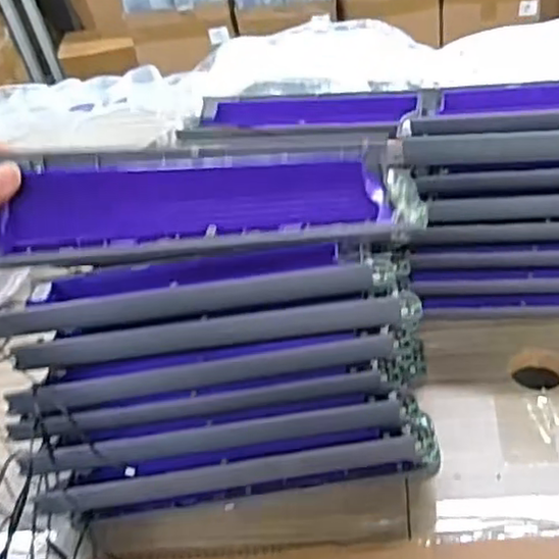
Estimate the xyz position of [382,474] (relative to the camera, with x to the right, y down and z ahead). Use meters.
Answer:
(0.082, 0.154, 0.500)

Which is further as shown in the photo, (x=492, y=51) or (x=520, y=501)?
(x=492, y=51)

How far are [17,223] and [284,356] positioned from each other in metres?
0.19

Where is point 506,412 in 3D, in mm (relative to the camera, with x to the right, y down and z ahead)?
(199, 116, 545)

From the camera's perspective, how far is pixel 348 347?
1.573ft

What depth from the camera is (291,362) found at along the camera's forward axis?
1.612 ft

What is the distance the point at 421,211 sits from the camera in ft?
1.50

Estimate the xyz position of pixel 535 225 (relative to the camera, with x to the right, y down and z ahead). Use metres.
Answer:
(0.236, -0.049, 0.583)

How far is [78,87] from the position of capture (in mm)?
1680

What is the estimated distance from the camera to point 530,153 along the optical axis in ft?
1.81

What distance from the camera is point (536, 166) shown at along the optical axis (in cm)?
55.5

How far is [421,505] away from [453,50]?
0.64m

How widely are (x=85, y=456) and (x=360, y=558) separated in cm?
20.4

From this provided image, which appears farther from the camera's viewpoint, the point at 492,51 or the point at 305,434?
the point at 492,51

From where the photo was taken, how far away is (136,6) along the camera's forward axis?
103.00 inches

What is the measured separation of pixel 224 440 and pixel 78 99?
1345 mm

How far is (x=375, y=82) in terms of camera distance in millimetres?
906

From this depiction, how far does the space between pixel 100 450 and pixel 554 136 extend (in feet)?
1.42

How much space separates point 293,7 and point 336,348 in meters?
2.42

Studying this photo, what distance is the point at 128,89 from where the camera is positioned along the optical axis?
1.65 meters
